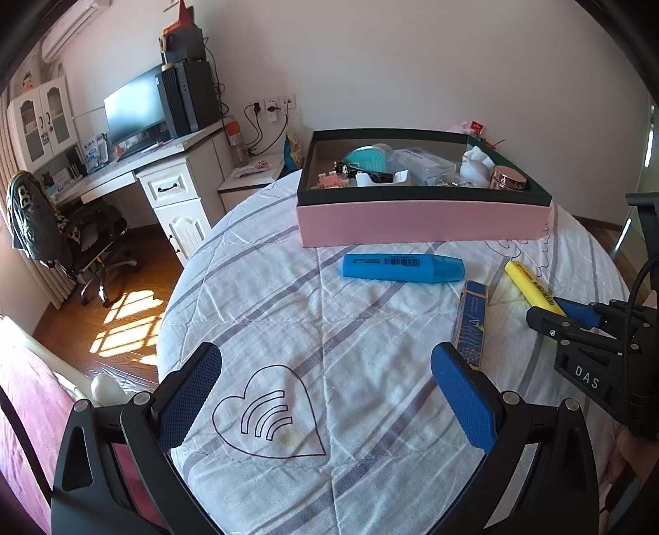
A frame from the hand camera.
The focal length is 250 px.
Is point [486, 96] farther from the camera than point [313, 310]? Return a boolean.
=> True
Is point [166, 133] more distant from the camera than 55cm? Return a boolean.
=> True
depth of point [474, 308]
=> Around 15.8cm
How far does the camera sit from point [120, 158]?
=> Around 109.5cm
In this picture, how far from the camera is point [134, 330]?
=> Around 106.4cm
